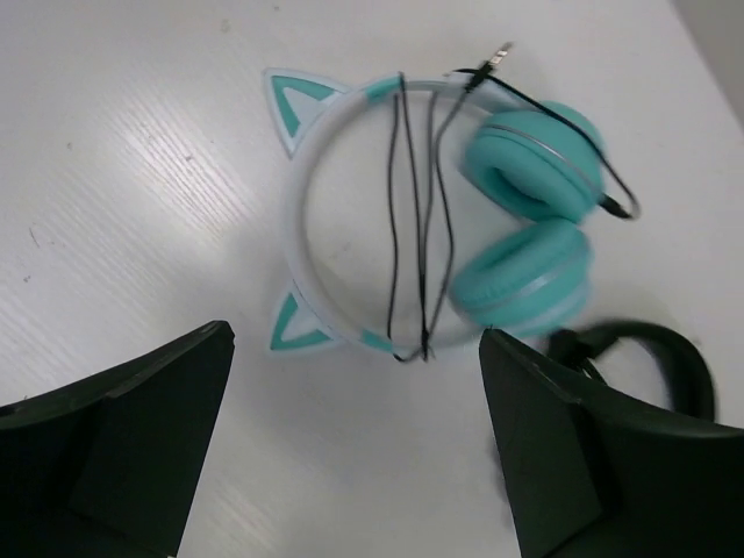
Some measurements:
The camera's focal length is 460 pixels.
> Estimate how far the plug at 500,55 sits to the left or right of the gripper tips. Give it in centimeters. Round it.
right: 9
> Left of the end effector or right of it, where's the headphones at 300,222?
left
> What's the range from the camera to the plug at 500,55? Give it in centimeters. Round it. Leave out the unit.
30
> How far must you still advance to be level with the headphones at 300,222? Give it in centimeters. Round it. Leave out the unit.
14
